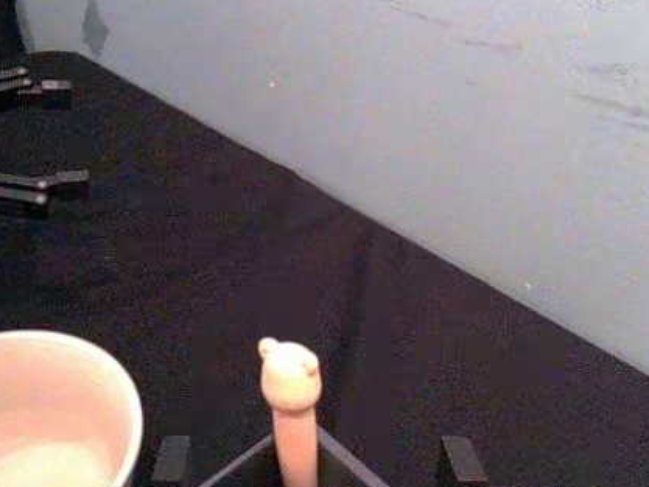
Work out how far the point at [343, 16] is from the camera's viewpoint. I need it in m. 0.492 meters
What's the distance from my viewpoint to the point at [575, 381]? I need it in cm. 40.3 centimeters
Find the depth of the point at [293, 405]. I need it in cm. 18.3 centimeters
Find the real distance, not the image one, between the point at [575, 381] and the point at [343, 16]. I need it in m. 0.320 meters
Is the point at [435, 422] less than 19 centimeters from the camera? no
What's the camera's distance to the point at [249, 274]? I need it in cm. 46.7 centimeters
